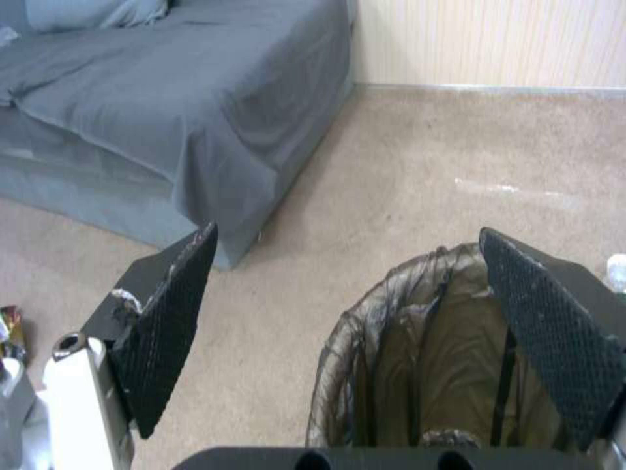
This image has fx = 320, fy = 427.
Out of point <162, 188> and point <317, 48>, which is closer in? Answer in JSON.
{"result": "point <162, 188>"}
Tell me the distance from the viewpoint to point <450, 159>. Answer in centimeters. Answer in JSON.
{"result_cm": 80.9}
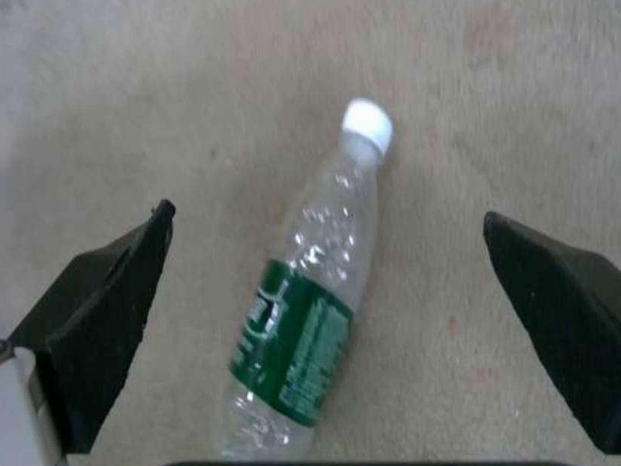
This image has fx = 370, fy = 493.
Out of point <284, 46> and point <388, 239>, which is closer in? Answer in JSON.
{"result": "point <388, 239>"}
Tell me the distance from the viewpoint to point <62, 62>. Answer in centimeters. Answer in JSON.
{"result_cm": 32.2}
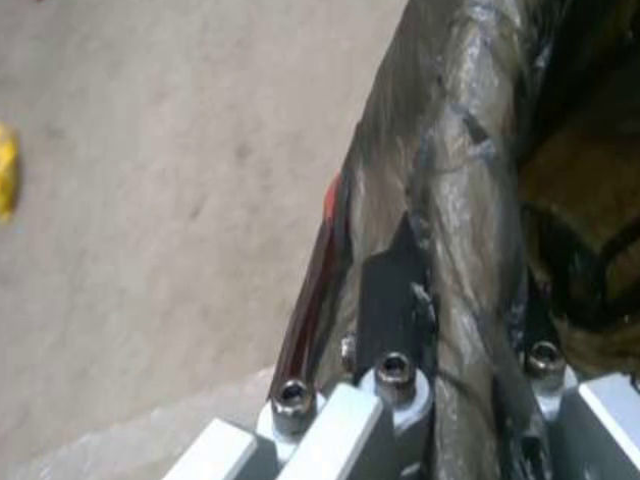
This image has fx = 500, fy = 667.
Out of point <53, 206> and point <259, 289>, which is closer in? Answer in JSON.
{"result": "point <259, 289>"}
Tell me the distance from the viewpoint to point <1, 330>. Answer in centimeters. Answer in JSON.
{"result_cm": 65.4}
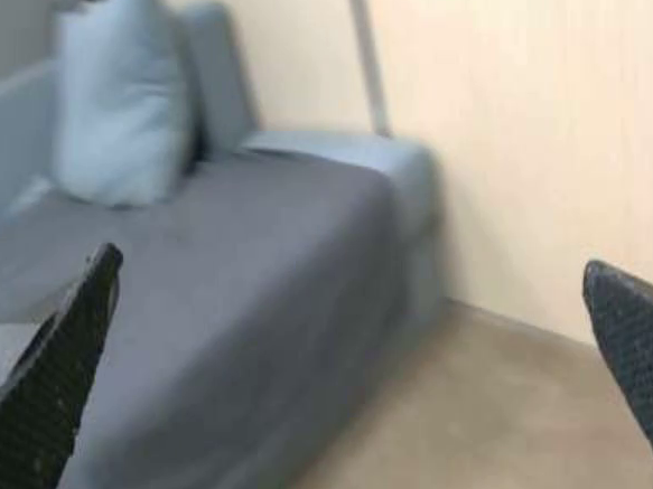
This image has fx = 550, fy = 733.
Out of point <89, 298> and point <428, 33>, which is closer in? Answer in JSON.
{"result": "point <89, 298>"}
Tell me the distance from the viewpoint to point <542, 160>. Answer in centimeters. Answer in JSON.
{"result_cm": 90.4}
